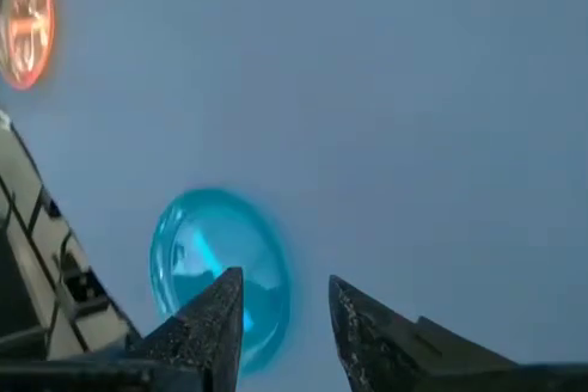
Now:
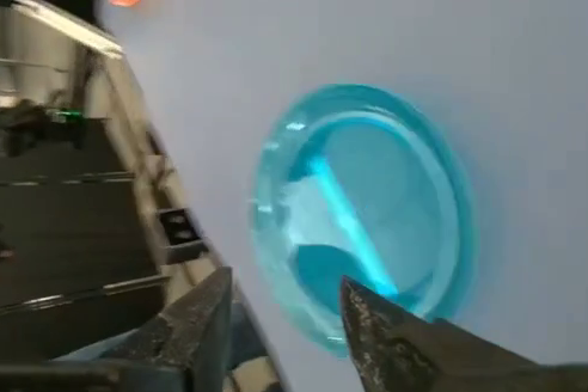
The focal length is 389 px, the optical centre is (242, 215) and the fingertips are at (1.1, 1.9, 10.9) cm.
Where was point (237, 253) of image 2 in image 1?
[139, 307]
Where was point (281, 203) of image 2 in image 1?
[171, 269]
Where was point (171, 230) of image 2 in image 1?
[82, 289]
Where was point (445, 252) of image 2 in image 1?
[276, 307]
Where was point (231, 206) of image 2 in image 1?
[132, 269]
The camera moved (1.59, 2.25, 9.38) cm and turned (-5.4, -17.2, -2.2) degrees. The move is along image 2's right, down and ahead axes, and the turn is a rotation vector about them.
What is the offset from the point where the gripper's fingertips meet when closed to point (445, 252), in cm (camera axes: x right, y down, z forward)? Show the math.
Same point in image 1: (276, 307)
Lens distortion: small
With the camera's turn undone = (276, 307) rotated by (5.4, 17.2, 2.2) degrees = (396, 278)
Parallax in x = 396 - 445 = -49 px
Pixels from centre = 396 - 242 = 154 px
Depth = (focal length * move right - pixels from centre * move ahead) / parallax = (389 * 1.59 - 154 * 9.38) / (-49) = (618.51 - 1444.52) / (-49) = -826.01 / (-49) = 16.9 cm
Right of the camera = (x - centre x) * depth / focal length = (445 - 242) * 16.9 / 389 = 8.8 cm
Down from the camera = (y - centre y) * depth / focal length = (252 - 215) * 16.9 / 389 = 1.6 cm
Offset = (right, down, depth) - fingertips = (8.8, 1.6, 16.9) - (1.1, 1.9, 10.9) = (7.7, -0.3, 6.0) cm
Is that point where the fingertips would close? no
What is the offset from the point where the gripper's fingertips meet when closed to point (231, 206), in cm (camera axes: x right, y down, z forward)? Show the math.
Same point in image 1: (132, 269)
Lens distortion: small
With the camera's turn undone = (132, 269) rotated by (5.4, 17.2, 2.2) degrees = (251, 229)
Parallax in y = 229 - 206 = 23 px
Pixels from centre = 229 - 215 = 14 px
Depth = (focal length * move down - pixels from centre * move ahead) / parallax = (389 * 2.25 - 14 * 9.38) / 23 = (875.25 - 131.32) / 23 = 743.93 / 23 = 32.3 cm
Right of the camera = (x - centre x) * depth / focal length = (231 - 242) * 32.3 / 389 = -0.9 cm
Down from the camera = (y - centre y) * depth / focal length = (206 - 215) * 32.3 / 389 = -0.7 cm
Offset = (right, down, depth) - fingertips = (-0.9, -0.7, 32.3) - (1.1, 1.9, 10.9) = (-2.0, -2.6, 21.4) cm
Is that point where the fingertips would close? no
